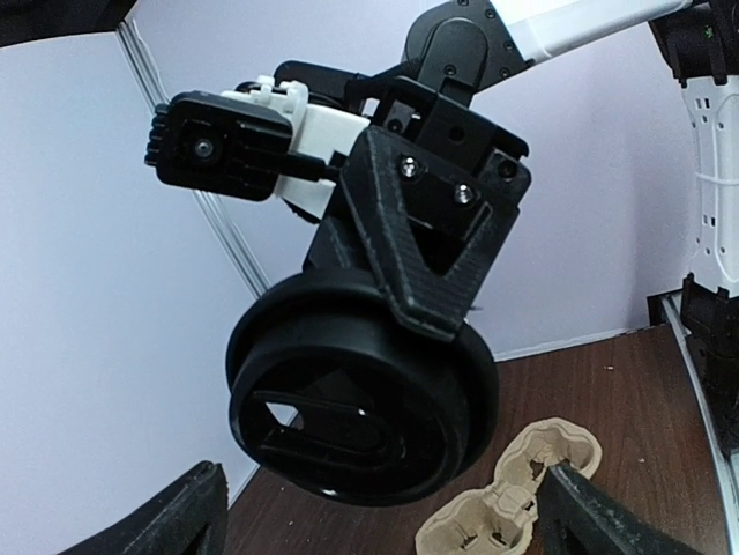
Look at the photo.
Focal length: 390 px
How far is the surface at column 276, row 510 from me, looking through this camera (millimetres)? 523mm
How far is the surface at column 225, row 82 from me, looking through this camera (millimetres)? 618mm
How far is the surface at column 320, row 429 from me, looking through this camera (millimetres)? 105mm
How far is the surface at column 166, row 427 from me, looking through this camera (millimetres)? 566mm
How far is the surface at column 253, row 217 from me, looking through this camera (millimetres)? 756mm
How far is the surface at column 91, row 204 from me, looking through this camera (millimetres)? 541mm
